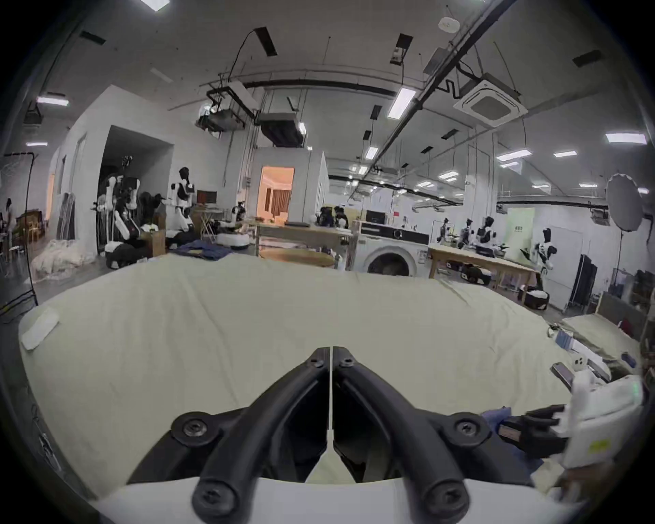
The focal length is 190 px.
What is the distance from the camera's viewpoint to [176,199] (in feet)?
8.853

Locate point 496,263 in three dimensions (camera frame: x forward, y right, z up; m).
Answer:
(1.396, 1.610, -0.005)

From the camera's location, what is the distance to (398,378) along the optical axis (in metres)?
0.305

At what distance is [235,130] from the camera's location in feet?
15.554

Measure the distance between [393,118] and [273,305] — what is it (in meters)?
4.860

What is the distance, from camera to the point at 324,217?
280.9 centimetres

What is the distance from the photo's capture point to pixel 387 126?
6.620 meters

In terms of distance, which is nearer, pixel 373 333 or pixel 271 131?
pixel 373 333

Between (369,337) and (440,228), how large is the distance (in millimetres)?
6973

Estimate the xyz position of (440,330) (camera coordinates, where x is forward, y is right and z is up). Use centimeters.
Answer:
(48.9, 33.0, -19.8)

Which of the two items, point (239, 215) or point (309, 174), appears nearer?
point (239, 215)

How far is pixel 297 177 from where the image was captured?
598.2 cm

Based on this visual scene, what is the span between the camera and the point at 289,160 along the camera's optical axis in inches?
230.46

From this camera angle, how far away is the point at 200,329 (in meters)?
0.344

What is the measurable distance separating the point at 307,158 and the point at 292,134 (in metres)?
1.143

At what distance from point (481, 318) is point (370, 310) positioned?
45.5 centimetres

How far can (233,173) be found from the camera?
17.096 feet

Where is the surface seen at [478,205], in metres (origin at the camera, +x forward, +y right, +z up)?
(5.143, 5.141, 1.947)

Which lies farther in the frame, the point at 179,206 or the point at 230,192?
the point at 230,192

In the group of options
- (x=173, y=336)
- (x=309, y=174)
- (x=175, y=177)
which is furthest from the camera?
(x=309, y=174)

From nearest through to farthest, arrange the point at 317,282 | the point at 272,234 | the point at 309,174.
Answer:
the point at 317,282 < the point at 272,234 < the point at 309,174

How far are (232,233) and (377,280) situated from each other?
11.729ft

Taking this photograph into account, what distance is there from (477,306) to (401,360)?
0.606 meters
